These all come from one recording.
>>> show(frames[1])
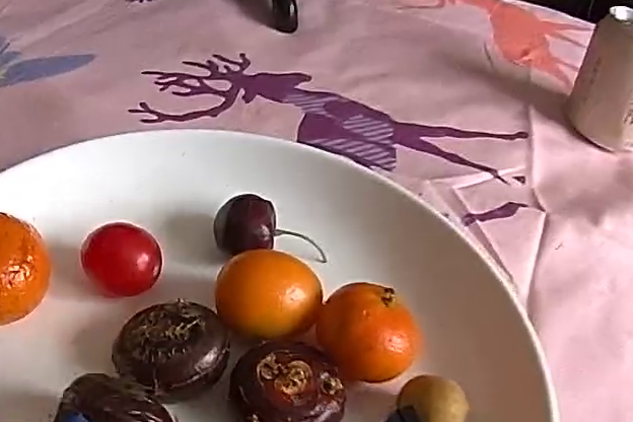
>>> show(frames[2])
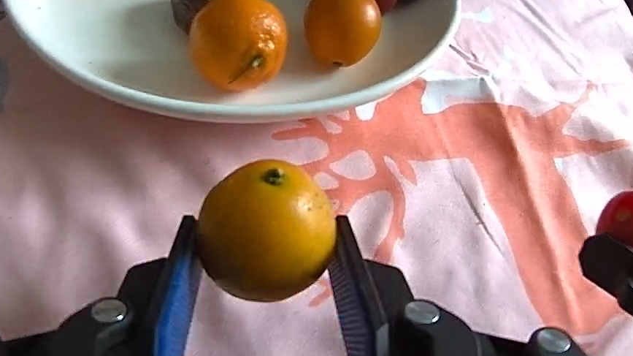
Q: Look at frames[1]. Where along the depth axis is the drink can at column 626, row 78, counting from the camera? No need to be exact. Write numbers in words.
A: three hundred thirty-seven millimetres
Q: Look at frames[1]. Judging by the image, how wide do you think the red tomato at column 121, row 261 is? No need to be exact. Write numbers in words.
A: thirty-three millimetres
